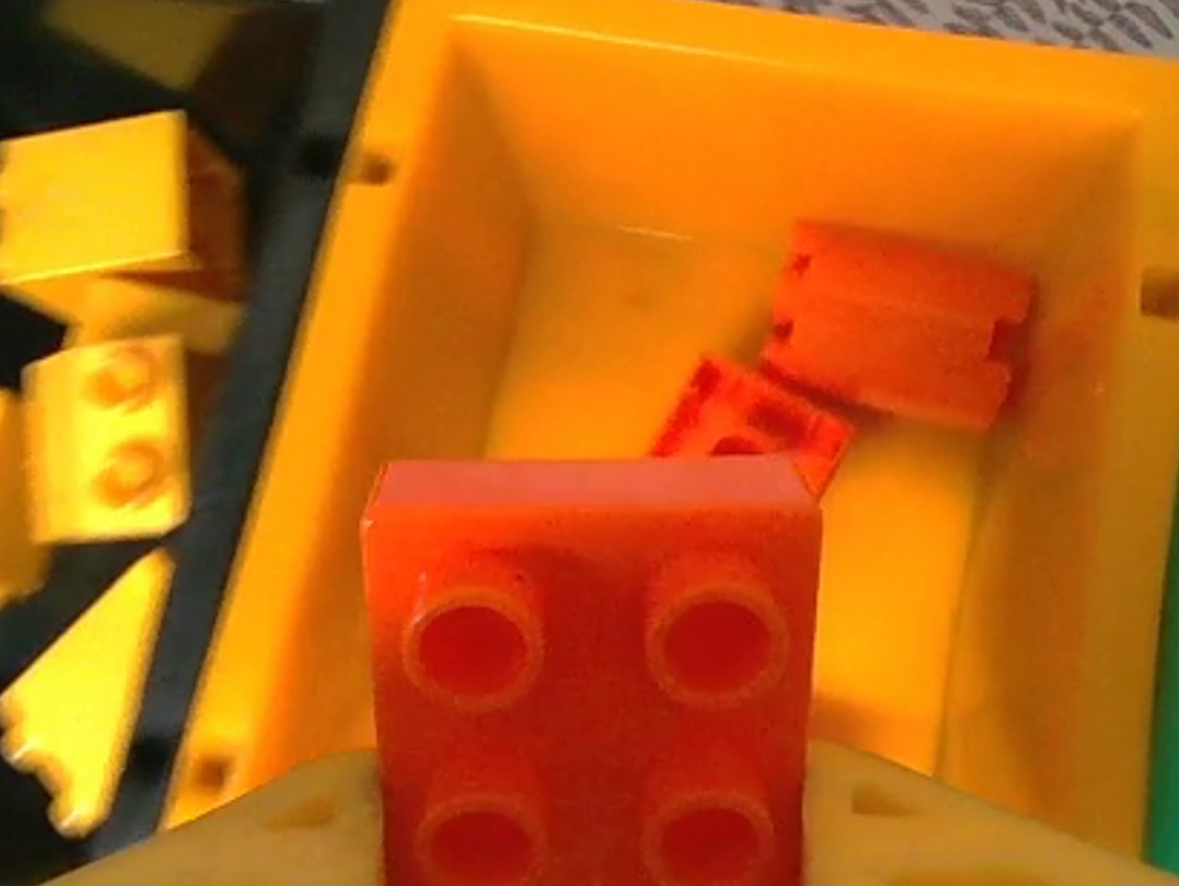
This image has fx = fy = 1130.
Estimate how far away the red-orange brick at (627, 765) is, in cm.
8.0
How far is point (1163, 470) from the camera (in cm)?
14.2
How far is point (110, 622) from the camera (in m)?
0.20
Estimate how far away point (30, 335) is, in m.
0.25
